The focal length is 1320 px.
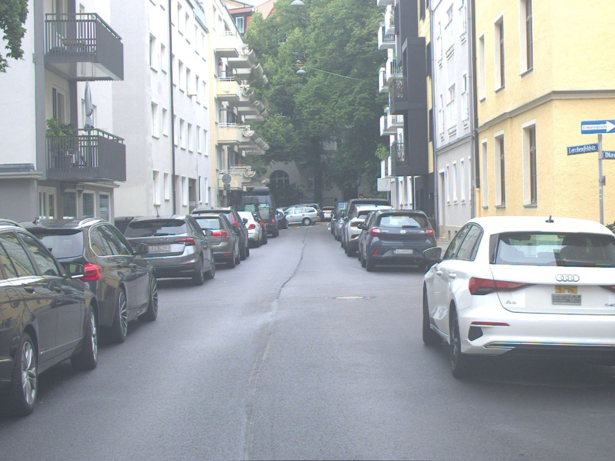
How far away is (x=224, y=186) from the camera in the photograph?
7890cm

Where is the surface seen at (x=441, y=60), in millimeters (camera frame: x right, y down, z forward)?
(5853, -7411, 57546)

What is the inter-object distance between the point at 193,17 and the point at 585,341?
5689 centimetres

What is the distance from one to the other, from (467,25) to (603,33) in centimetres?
1813

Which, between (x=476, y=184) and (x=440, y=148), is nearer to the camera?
(x=476, y=184)

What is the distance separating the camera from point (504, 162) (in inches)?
1528

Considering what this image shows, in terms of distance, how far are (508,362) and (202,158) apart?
2275 inches

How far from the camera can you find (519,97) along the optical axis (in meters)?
35.8

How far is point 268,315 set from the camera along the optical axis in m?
17.8

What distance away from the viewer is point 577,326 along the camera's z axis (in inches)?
431

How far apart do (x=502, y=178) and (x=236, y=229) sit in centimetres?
936

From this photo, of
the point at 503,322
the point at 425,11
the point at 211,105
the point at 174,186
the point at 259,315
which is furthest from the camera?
the point at 211,105

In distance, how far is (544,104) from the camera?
3163 cm

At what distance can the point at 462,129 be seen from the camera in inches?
1978

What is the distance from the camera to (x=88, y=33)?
37.6m

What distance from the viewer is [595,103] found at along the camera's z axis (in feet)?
96.4

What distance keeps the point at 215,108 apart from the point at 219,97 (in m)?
3.74

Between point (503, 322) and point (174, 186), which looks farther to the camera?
point (174, 186)

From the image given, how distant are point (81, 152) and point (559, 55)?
40.1 ft

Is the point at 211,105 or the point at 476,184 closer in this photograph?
the point at 476,184

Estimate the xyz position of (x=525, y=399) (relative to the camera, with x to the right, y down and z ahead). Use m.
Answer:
(1.78, 1.37, 10.72)

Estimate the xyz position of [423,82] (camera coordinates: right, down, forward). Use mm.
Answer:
(5209, -6598, 58839)

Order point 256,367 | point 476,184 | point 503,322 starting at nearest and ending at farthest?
point 503,322
point 256,367
point 476,184
